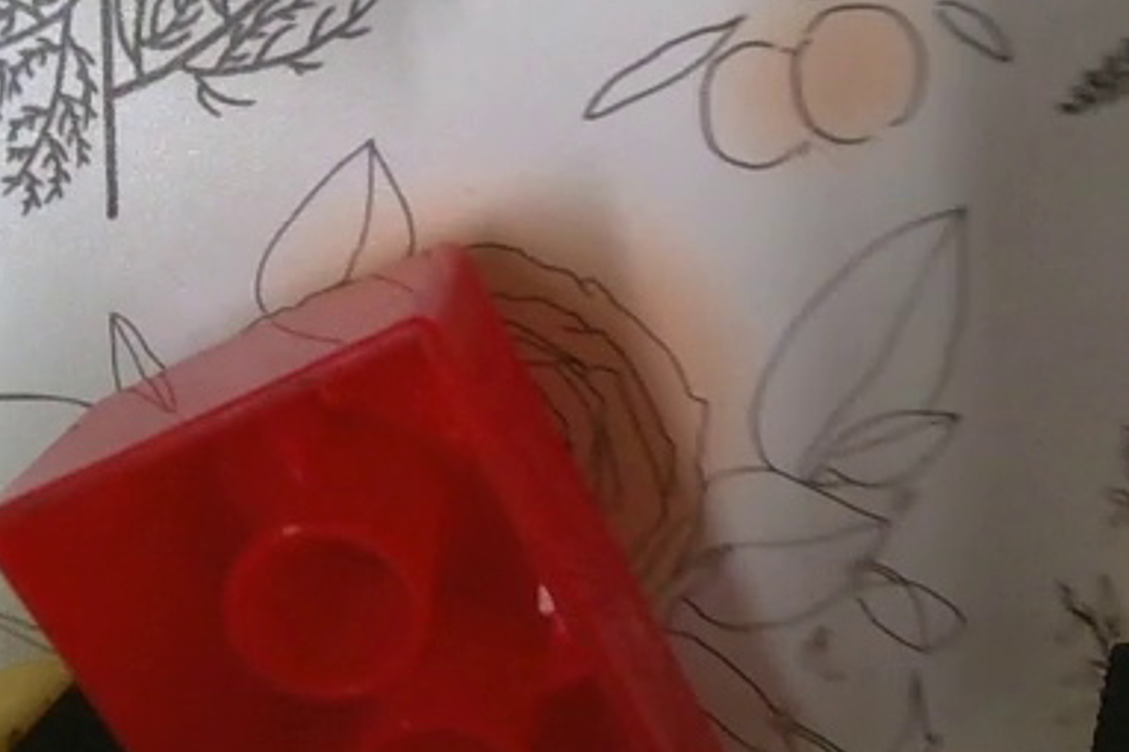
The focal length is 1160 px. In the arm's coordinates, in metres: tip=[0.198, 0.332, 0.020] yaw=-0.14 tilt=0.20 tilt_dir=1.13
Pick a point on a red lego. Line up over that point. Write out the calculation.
Red lego: pixel (322, 564)
Where the gripper would land: (624, 706)
Gap right in the picture ≈ -0.020 m
Gap up in the picture ≈ 0.021 m
Picture right, in the arm's axes = (cos(yaw), sin(yaw)) = (cos(-0.14), sin(-0.14)) = (0.990, -0.140)
Picture up, in the arm's axes = (-sin(yaw), cos(yaw)) = (0.140, 0.990)
Move = gap right × picture right + gap up × picture up = -0.020 × (0.990, -0.140) + 0.021 × (0.140, 0.990) = (-0.017, 0.024) m
New position = tip + move = (0.198, 0.332) + (-0.017, 0.024) = (0.181, 0.356) m
Distance to move = √((-0.017)² + 0.024²) = 0.029 m
Lined up to begin with (within 0.02 m)? 0.029 ≥ 0.02, so no
